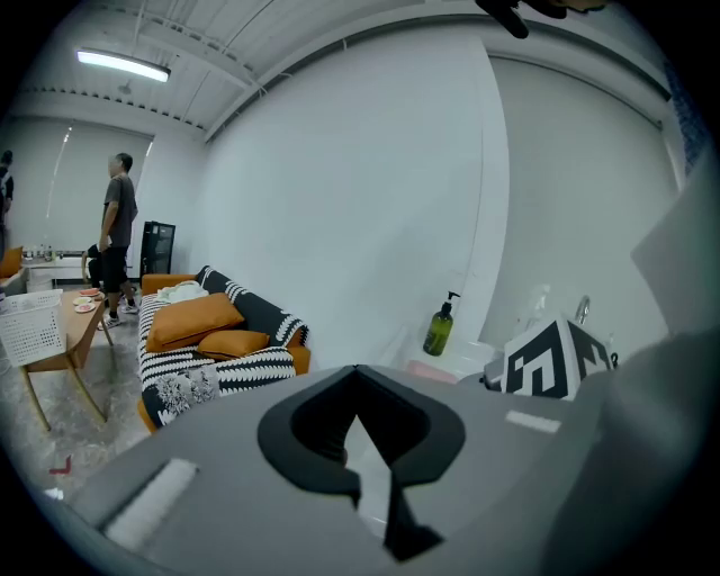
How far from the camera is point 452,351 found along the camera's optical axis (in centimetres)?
45.5

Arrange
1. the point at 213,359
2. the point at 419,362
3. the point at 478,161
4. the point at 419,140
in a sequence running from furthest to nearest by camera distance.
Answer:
the point at 213,359 → the point at 419,140 → the point at 478,161 → the point at 419,362

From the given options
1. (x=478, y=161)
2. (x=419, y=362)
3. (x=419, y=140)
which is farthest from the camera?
(x=419, y=140)

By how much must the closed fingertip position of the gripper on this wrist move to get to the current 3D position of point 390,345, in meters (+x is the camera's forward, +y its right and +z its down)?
(0.305, 0.084, 0.105)

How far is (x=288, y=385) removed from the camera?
3.02 inches

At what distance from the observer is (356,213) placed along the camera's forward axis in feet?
2.110

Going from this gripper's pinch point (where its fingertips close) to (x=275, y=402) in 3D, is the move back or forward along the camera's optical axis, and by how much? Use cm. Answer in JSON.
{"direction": "back", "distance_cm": 4.9}

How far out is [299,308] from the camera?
791mm

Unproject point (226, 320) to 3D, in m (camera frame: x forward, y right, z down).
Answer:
(0.777, -0.688, 0.193)

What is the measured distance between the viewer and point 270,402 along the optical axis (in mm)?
60

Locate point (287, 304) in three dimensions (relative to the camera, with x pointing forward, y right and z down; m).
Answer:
(0.834, -0.346, 0.103)

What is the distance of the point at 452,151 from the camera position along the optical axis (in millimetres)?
462

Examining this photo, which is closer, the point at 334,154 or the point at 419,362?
the point at 419,362

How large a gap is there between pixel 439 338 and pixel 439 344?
0.069 feet

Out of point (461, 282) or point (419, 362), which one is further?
point (461, 282)

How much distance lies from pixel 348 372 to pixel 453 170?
67.1cm

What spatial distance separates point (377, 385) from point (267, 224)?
1.079 meters

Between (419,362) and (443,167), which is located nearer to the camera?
(419,362)

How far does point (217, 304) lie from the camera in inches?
33.47

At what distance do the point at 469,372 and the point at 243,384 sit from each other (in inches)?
26.05

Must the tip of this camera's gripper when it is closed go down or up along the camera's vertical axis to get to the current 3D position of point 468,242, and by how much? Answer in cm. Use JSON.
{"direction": "up", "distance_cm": 18.4}

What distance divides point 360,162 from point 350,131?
0.229m

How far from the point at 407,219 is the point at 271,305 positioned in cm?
77.8

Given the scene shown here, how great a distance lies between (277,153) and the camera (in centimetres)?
91.6

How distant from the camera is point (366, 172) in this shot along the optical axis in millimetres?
620

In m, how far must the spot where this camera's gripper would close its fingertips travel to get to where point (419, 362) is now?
0.321

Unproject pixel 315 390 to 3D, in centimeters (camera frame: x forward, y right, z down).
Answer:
(7.2, -1.9, 5.1)
